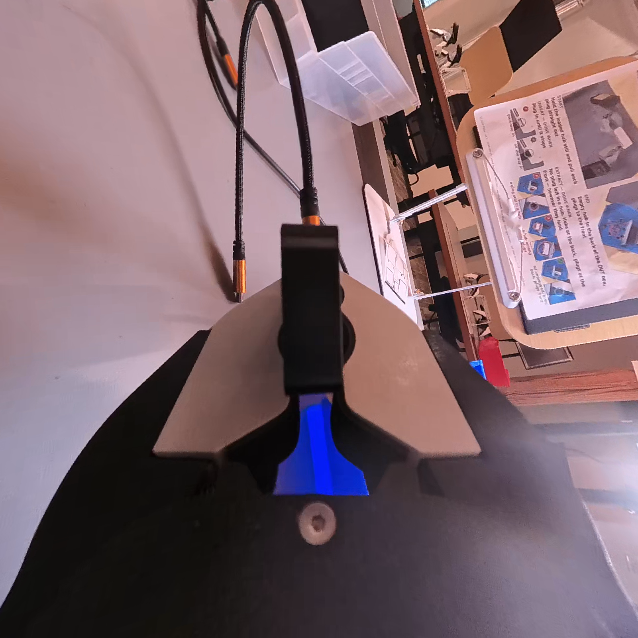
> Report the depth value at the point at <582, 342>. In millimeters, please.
It's 413 millimeters away.
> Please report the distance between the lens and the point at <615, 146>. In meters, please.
Around 0.385 meters.
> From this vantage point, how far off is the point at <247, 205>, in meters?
The camera is 0.235 meters from the point at <247, 205>.
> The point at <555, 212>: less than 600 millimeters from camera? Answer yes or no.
Yes.
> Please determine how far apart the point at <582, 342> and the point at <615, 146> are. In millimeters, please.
Roughly 246 millimeters.
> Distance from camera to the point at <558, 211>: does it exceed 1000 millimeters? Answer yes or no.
No.
